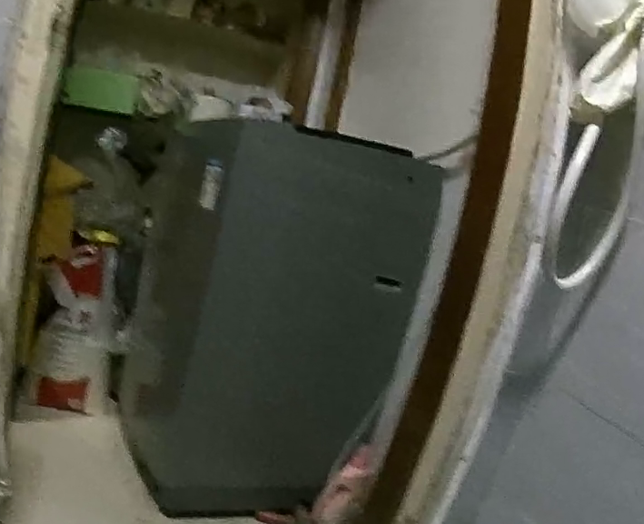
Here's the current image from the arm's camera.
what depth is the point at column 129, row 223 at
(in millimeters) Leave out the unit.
1549
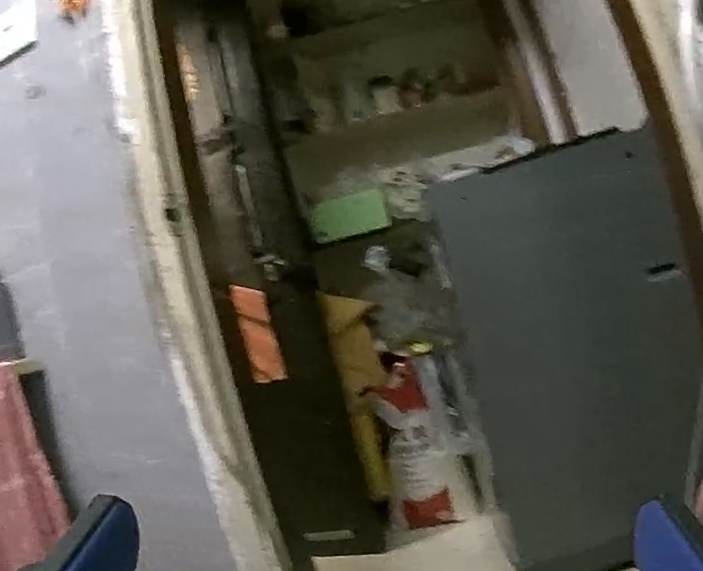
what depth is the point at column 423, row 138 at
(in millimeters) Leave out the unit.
1959
